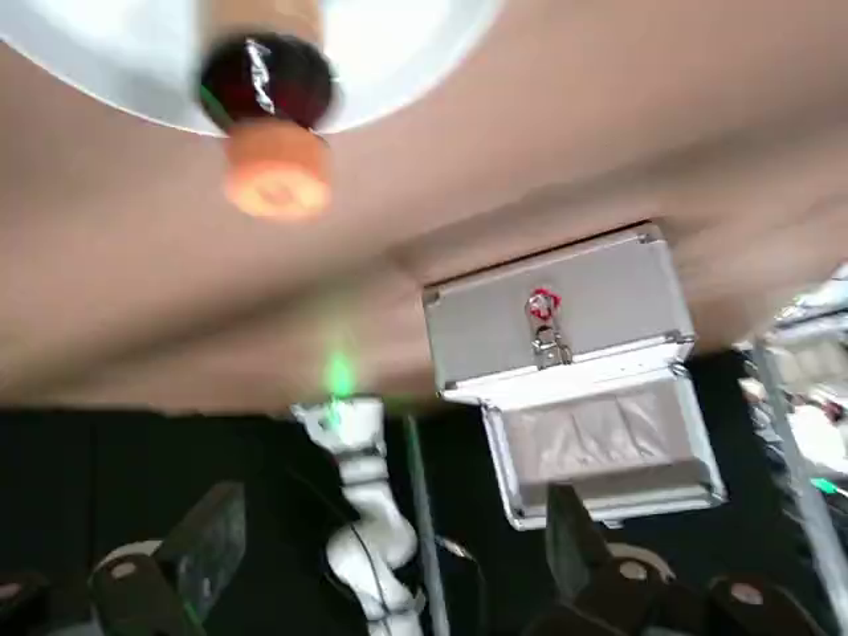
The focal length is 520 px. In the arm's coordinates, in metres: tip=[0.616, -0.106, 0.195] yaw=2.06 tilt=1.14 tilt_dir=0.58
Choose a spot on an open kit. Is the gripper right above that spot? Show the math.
Open kit: at (581, 355)
Spot straight below the gripper: (320, 24)
Gap right in the picture ~ 0.169 m
Gap up in the picture ~ -0.304 m
Picture right, in the arm's axes = (cos(yaw), sin(yaw)) = (cos(2.06), sin(2.06)) = (-0.470, 0.883)
Picture up, in the arm's axes = (-sin(yaw), cos(yaw)) = (-0.883, -0.470)
Move = gap right * picture right + gap up * picture up = 0.169 * (-0.470, 0.883) + (-0.304) * (-0.883, -0.470) = (0.189, 0.292) m
New position = tip + move = (0.616, -0.106) + (0.189, 0.292) = (0.805, 0.186) m
Distance to move = sqrt(0.189**2 + 0.292**2) = 0.348 m
Lined up (within 0.02 m)? 0.348 >= 0.02, so no
